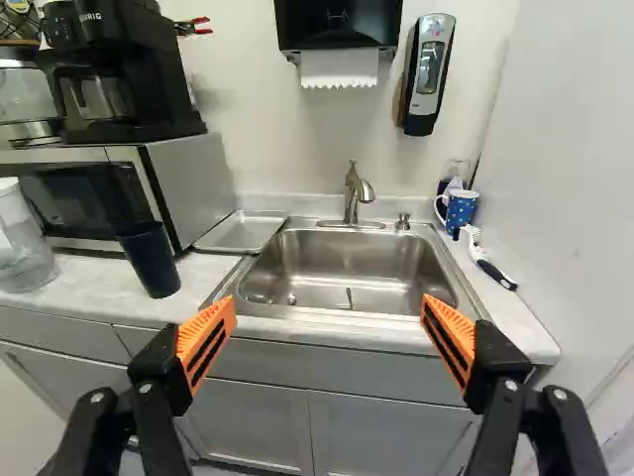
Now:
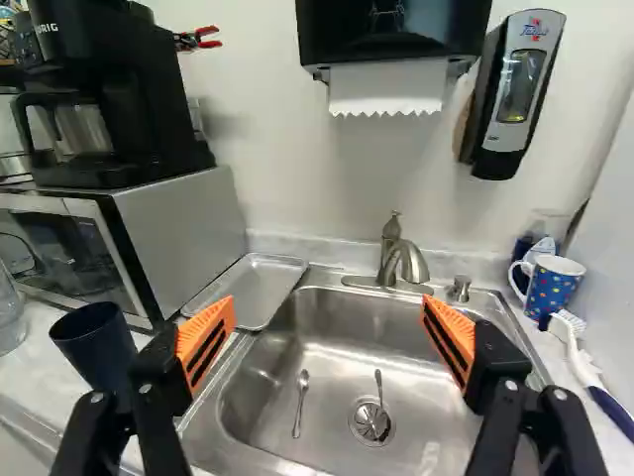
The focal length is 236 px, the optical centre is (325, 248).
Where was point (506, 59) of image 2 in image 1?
[419, 49]
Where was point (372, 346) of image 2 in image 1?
[343, 271]
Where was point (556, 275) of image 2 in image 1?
[460, 199]
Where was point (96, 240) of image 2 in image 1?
[132, 181]
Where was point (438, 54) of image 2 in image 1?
[372, 45]
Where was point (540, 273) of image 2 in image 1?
[451, 200]
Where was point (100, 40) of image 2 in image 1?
[128, 26]
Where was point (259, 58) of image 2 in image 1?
[239, 43]
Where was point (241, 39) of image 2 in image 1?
[224, 27]
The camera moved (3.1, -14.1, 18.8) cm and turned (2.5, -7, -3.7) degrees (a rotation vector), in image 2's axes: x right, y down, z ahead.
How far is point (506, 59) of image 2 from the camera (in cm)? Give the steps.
Same point in image 1: (419, 49)
Lens distortion: too large to triangulate
Depth ≈ 40.5 cm
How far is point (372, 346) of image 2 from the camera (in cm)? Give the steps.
Same point in image 1: (343, 271)
Lens distortion: small
With the camera's turn undone = (343, 271) rotated by (-2.5, 7, 3.7) degrees = (371, 284)
Disparity in y = 284 - 346 = -62 px
Pixels from centre = 284 - 248 = 36 px
Depth = (focal length · move down - pixels from centre · move ahead) / disparity = (236 · (-14.1) - 36 · 18.8) / (-62) = (-3327.6 - 676.8) / (-62) = -4004.4 / (-62) = 64.6 cm
